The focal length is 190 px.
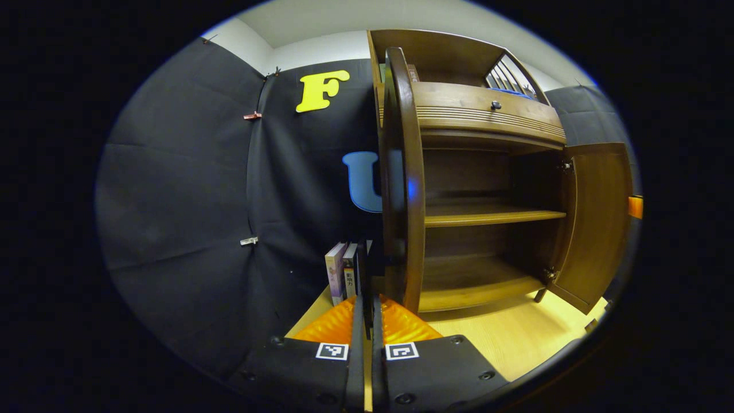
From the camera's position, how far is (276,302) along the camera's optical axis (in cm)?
87.3

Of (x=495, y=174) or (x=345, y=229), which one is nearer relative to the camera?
(x=495, y=174)

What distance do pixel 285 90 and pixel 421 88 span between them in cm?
90.1

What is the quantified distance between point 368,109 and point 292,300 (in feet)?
4.289

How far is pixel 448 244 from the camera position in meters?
0.745

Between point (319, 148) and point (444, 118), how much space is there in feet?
2.135

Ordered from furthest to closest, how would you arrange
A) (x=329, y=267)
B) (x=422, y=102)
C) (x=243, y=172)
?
(x=243, y=172) → (x=329, y=267) → (x=422, y=102)

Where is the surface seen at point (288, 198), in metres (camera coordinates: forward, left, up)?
(0.878, 0.403, 0.057)

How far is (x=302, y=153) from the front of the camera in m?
0.845

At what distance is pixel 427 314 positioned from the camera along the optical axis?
1.648 ft

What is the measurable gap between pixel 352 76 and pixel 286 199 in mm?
866

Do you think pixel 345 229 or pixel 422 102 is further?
pixel 345 229

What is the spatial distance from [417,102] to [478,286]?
2.165 ft

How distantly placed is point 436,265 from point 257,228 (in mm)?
894

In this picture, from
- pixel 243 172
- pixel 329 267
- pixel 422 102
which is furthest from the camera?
pixel 243 172

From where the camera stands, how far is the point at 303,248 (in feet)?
2.950

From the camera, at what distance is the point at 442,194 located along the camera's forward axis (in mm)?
692

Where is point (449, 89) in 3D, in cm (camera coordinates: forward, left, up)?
(32.4, -20.2, 32.9)

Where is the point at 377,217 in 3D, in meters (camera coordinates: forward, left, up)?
(0.838, -0.046, -0.047)

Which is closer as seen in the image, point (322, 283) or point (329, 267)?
point (329, 267)

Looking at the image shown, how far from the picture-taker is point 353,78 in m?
0.777

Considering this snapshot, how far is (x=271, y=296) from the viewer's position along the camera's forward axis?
2.818 ft

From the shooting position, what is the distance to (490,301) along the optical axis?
0.403 meters
